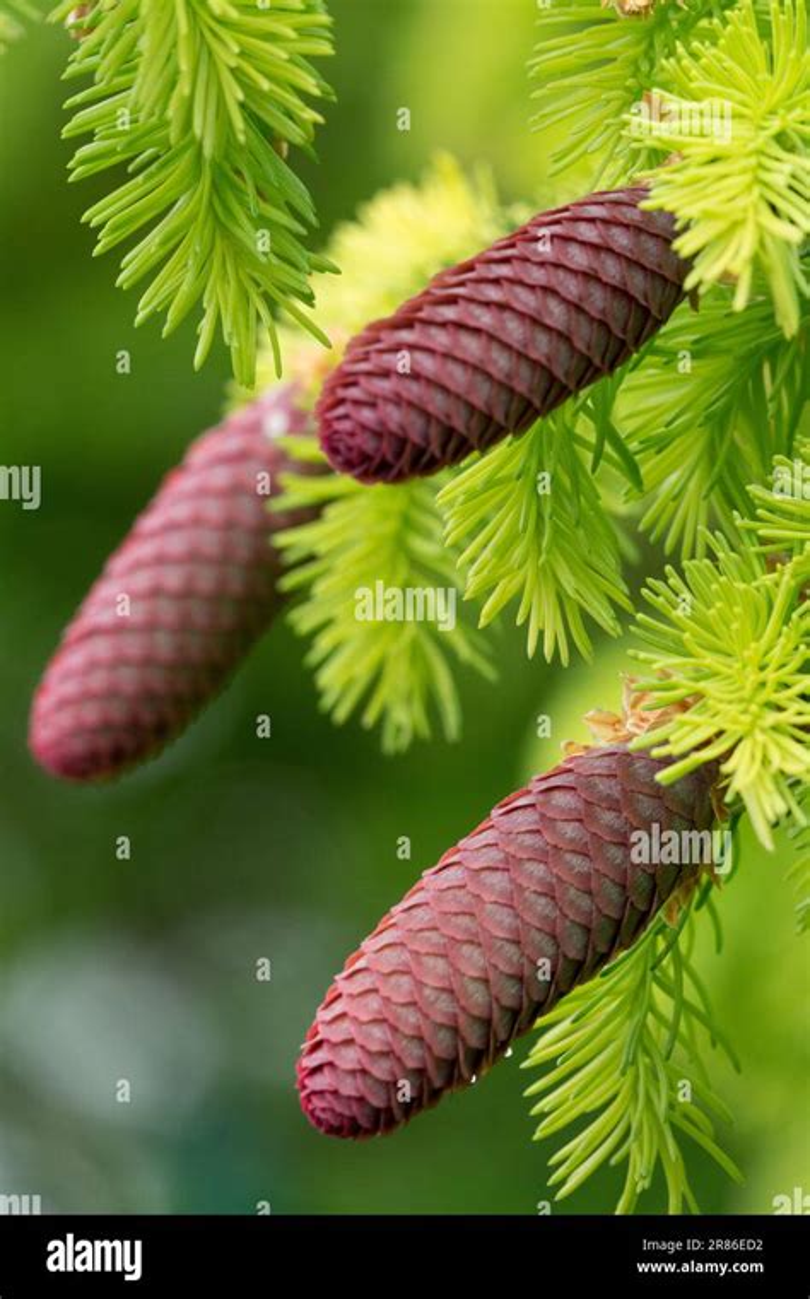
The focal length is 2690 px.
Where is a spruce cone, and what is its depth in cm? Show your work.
Pixel: (496, 939)
Endpoints: (308, 1116), (708, 771)
Size in pixels = √((708 − 308)² + (1116 − 771)²) = 528 px
Physical size ≈ 5.7 cm
Depth = focal length × physical size ÷ size in pixels = 2690 × 5.7 ÷ 528 = 29.0 cm
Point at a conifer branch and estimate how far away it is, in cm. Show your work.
Pixel: (631, 1074)
Endpoints: (617, 1210), (662, 920)
Size in pixels = √((662 − 617)² + (1210 − 920)²) = 293 px
Physical size ≈ 3.6 cm
Depth = focal length × physical size ÷ size in pixels = 2690 × 3.6 ÷ 293 = 33.1 cm
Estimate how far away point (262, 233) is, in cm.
30.0
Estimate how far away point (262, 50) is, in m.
0.29
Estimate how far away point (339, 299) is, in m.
0.43
